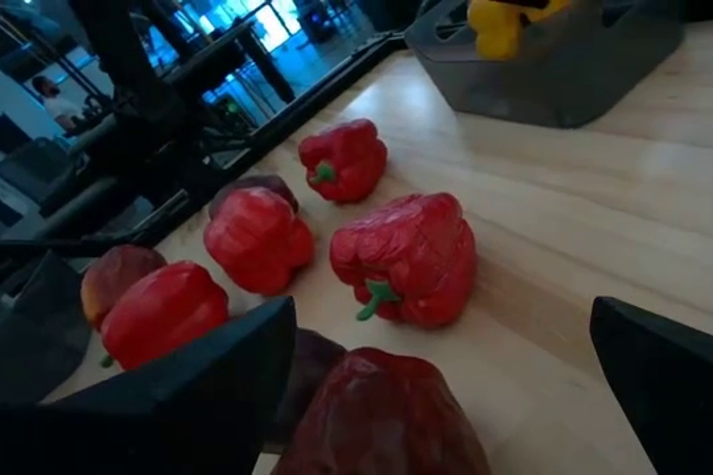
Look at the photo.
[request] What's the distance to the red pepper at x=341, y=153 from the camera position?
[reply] Approximately 36.2 cm
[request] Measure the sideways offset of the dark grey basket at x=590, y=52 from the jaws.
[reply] Right: 10.4 cm
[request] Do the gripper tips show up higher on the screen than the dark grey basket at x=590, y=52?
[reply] No
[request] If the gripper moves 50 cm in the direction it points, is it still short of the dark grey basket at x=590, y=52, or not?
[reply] No
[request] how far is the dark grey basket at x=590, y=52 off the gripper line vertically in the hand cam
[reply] Up: 7.3 cm
